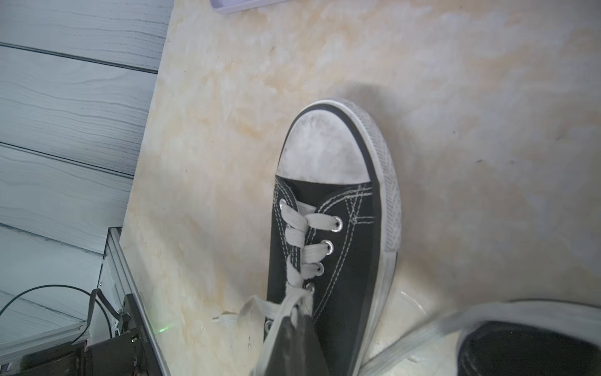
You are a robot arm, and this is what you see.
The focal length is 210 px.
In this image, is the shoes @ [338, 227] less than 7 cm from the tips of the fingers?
yes

